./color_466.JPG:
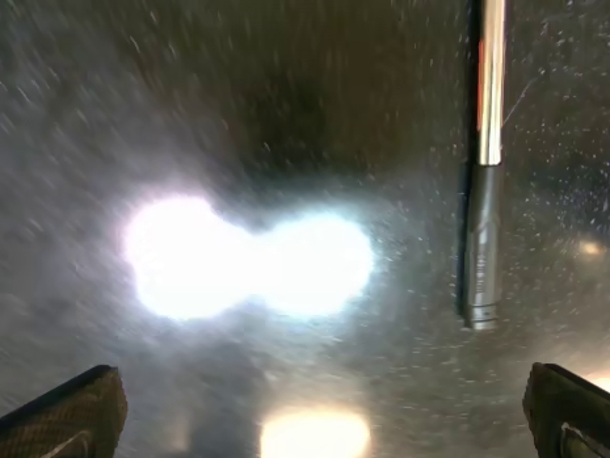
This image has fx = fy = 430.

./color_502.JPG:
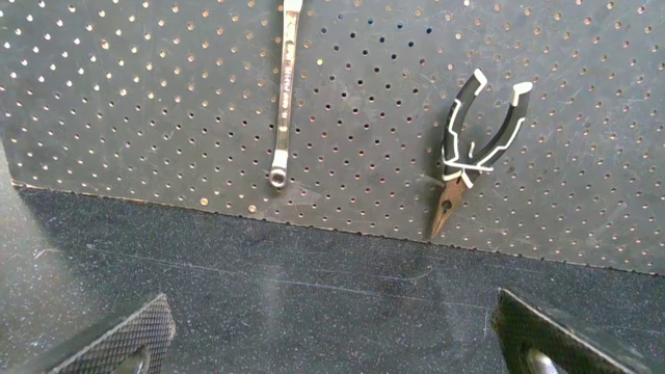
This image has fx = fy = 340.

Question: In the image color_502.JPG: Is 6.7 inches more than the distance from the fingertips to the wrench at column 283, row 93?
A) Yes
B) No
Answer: B)

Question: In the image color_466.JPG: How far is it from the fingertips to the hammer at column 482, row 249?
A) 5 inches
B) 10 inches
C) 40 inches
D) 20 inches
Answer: A)

